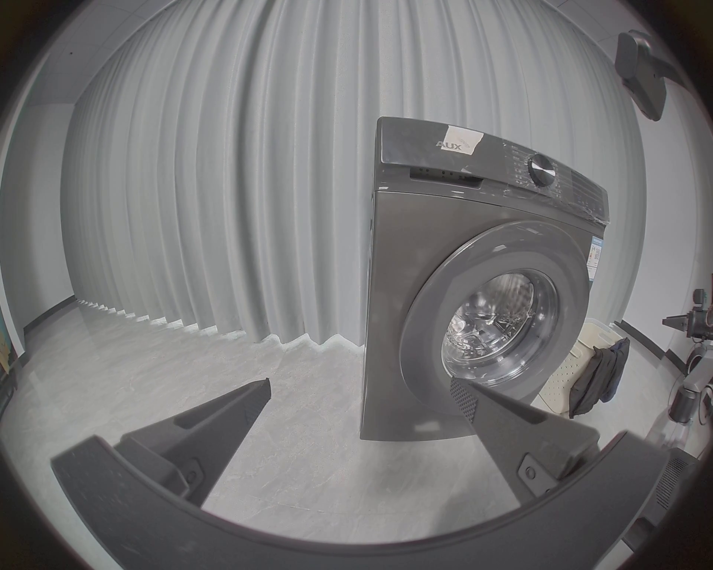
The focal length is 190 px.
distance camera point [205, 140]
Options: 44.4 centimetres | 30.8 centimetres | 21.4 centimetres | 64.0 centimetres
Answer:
64.0 centimetres
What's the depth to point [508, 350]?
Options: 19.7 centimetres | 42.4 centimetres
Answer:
42.4 centimetres
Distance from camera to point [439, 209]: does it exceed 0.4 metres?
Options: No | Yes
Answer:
No
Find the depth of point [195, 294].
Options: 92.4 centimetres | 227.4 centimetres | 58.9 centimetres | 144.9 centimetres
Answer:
92.4 centimetres
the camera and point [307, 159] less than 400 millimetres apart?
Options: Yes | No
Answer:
No
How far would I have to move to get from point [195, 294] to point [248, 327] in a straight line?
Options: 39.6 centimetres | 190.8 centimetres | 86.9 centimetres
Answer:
39.6 centimetres
